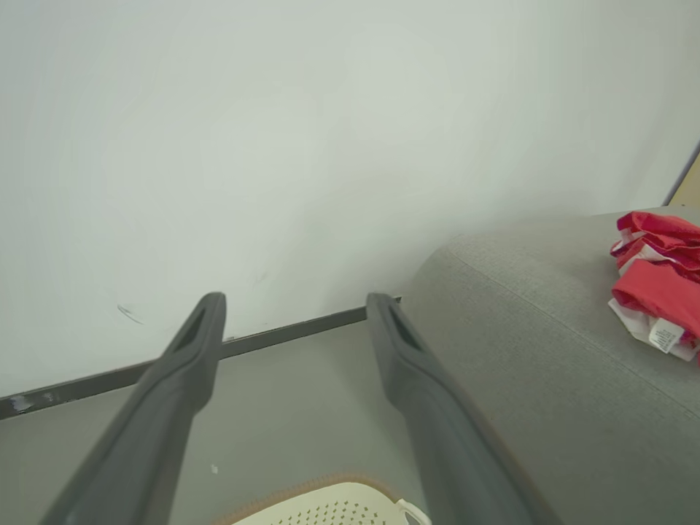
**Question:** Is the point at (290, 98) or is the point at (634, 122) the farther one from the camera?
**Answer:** My answer is the point at (634, 122).

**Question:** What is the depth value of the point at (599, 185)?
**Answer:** Approximately 120.5 centimeters.

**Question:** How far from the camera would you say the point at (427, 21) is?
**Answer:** Close to 59.1 centimeters.

